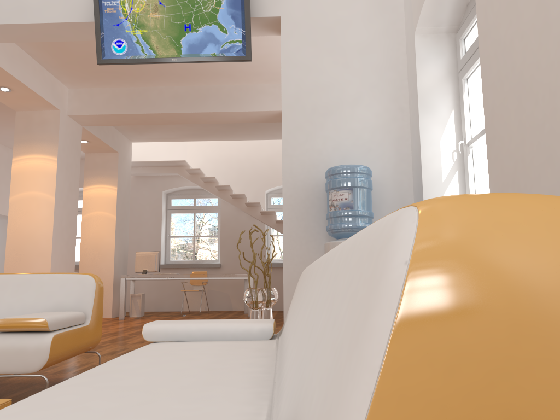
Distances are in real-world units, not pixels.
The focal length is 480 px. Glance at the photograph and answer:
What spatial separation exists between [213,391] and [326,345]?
0.59 m

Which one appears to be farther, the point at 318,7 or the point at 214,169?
the point at 214,169

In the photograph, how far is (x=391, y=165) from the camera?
418cm

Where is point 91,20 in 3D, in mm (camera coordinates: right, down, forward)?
(-1742, -1753, 4485)

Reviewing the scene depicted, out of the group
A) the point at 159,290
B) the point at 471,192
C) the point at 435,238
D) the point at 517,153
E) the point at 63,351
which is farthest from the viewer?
the point at 159,290

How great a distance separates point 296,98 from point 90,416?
12.3ft

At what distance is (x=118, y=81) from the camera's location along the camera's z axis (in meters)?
6.79

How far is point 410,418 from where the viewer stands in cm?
28

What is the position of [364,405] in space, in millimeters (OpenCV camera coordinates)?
(51, 118, 292)

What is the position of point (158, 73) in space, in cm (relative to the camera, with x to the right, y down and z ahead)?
(-164, -184, 652)

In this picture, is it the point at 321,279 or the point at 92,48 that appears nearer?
the point at 321,279

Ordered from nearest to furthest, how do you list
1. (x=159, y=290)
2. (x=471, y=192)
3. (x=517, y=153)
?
(x=517, y=153), (x=471, y=192), (x=159, y=290)

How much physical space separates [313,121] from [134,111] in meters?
3.62

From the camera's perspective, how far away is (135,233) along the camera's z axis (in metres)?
10.7

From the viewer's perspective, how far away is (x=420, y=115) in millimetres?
3926

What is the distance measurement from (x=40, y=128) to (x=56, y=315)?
16.4 feet

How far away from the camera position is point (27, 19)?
4510 mm

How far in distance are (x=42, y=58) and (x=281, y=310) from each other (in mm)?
6530

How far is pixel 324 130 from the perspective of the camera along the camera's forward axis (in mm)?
4250

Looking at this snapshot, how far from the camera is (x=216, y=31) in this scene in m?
4.29

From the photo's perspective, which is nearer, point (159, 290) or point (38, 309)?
point (38, 309)

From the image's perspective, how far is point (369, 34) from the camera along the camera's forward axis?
4.37 m

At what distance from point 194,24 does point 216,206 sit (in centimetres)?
696
